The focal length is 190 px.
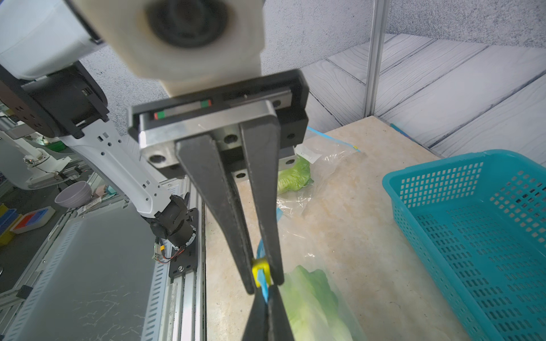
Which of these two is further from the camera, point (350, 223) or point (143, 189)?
point (350, 223)

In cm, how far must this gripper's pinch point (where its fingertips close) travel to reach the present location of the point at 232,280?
38.0

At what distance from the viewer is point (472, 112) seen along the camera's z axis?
0.448 m

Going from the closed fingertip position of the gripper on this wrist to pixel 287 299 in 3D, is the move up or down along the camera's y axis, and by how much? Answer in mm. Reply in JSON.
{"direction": "down", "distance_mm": 81}

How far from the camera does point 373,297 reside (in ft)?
1.143

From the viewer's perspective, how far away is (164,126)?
91 mm

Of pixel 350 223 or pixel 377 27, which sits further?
pixel 377 27

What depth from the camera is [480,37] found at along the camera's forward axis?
15.81 inches

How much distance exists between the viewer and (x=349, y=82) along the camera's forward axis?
2.222ft

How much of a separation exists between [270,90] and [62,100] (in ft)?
1.084

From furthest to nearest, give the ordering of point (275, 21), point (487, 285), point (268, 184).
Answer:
point (275, 21) → point (487, 285) → point (268, 184)

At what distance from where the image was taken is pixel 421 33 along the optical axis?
1.653 feet

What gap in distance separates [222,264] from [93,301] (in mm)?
330

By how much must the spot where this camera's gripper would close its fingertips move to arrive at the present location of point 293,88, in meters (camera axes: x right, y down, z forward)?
(0.012, -0.098, 0.009)

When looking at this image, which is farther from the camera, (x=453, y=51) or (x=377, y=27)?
(x=377, y=27)

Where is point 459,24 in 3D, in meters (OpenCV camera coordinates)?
(0.421, -0.323, 0.423)

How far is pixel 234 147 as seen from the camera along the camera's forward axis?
10.0 centimetres

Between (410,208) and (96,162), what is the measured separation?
2.038ft

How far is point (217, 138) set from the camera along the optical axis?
0.302 feet

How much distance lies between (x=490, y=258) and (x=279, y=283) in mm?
464

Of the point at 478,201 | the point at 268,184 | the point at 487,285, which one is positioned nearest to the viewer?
the point at 268,184

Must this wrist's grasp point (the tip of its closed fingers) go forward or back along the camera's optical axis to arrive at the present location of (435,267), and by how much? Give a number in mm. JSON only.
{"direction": "forward", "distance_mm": 210}

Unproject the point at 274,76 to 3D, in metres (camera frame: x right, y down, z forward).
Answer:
(0.003, -0.051, 0.101)

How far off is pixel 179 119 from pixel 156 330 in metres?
0.474

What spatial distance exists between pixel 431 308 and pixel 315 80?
24.52 inches

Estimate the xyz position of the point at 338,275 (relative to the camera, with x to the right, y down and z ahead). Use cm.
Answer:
(14.1, 17.9, 38.7)

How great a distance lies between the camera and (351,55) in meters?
0.631
